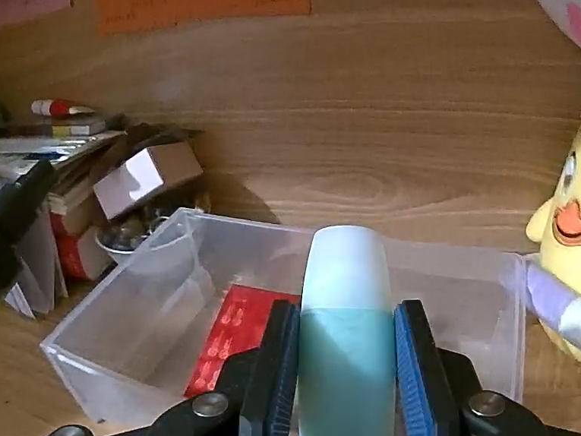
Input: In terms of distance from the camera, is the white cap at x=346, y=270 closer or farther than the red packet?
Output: Closer
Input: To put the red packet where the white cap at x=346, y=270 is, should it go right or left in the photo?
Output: Right
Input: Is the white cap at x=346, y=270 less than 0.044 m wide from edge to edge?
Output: Yep
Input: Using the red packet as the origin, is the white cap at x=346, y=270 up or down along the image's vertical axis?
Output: Up
